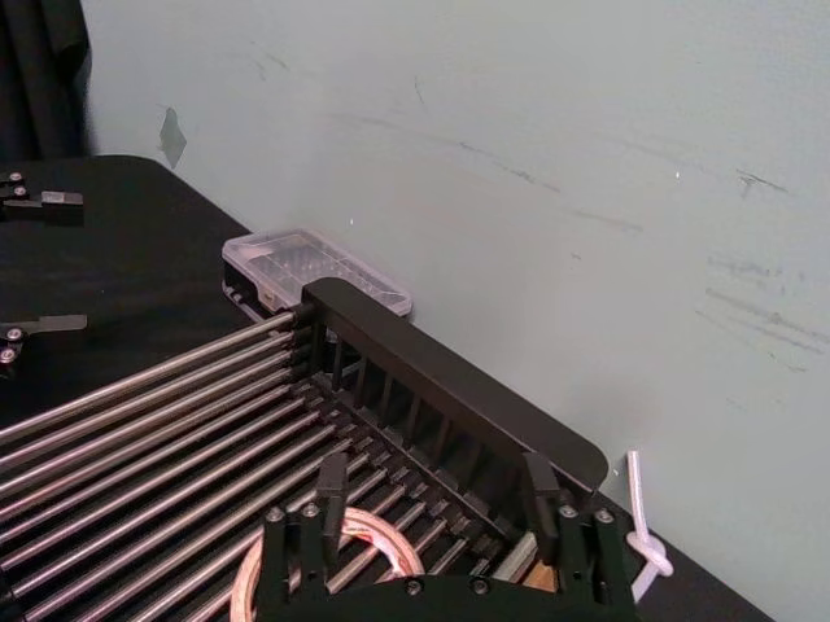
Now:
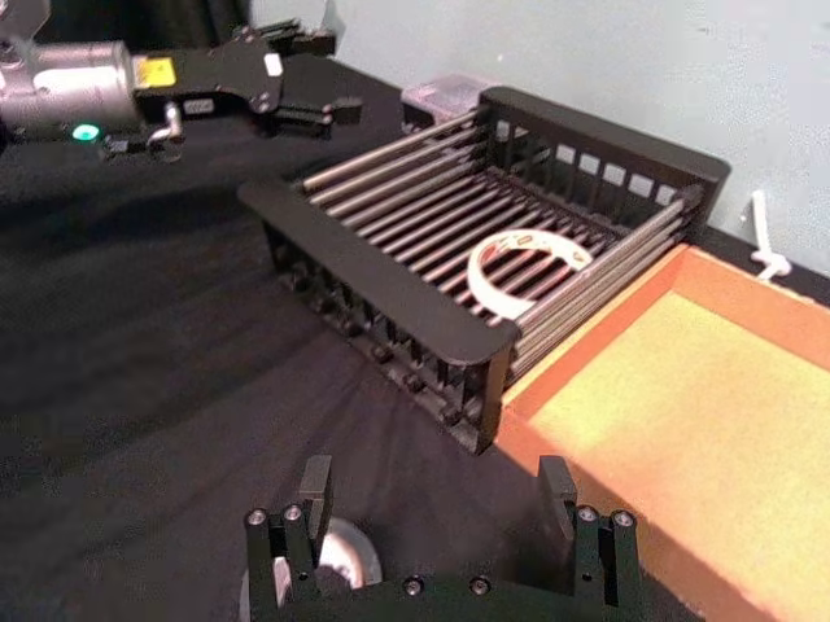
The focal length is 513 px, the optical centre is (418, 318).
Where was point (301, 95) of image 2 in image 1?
[110, 216]
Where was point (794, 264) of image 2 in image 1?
[674, 555]
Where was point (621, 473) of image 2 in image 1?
out of view
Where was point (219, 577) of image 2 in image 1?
out of view
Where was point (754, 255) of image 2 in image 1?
[629, 540]
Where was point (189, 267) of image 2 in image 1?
out of view
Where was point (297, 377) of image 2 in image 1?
out of view
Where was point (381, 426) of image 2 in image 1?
out of view
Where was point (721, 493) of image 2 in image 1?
out of view
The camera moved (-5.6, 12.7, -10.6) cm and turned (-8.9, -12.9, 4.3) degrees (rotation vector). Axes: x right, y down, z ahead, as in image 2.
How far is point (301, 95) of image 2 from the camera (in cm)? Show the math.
Match in image 1: (110, 216)
Lens distortion: small
Corrected for the turn = (110, 216) rotated by (8.9, 12.9, -4.3) degrees = (233, 163)
Disparity in x = 233 - 301 = -68 px
Pixels from centre = 233 - 418 = -185 px
Depth = (focal length * move right - pixels from centre * move ahead) / disparity = (513 * (-5.6) - (-185) * (-10.6)) / (-68) = (-2872.8 - 1961) / (-68) = -4833.8 / (-68) = 71.1 cm
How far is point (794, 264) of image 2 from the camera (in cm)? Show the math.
Match in image 1: (674, 555)
Lens distortion: small
Corrected for the turn = (674, 555) rotated by (8.9, 12.9, -4.3) degrees = (834, 467)
Disparity in y = 467 - 264 = 203 px
Pixels from centre = 467 - 318 = 149 px
Depth = (focal length * move down - pixels from centre * move ahead) / disparity = (513 * 12.7 - 149 * (-10.6)) / 203 = (6515.1 - (-1579.4)) / 203 = 8094.5 / 203 = 39.9 cm
